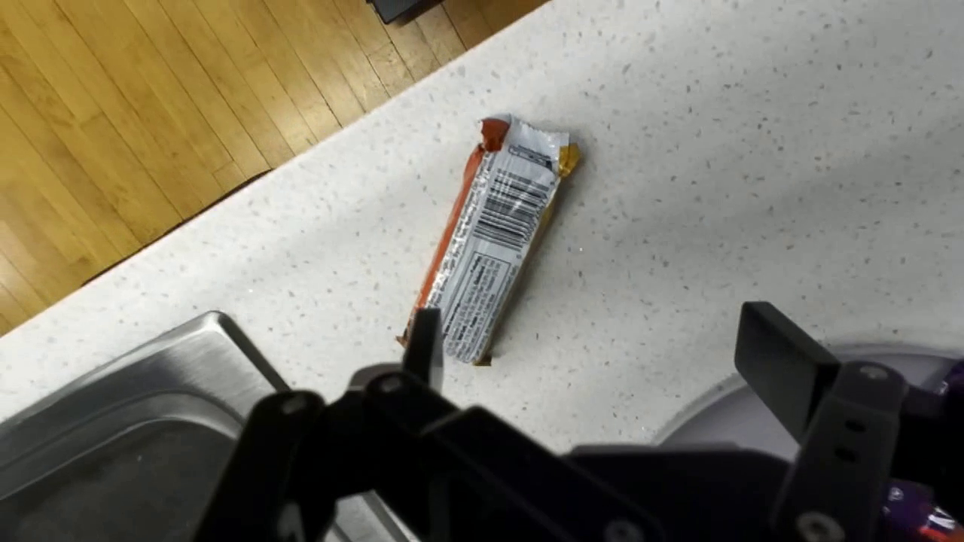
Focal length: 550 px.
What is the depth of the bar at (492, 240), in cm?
25.3
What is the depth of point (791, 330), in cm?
13.7
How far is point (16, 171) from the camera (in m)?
1.168
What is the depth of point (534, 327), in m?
0.282
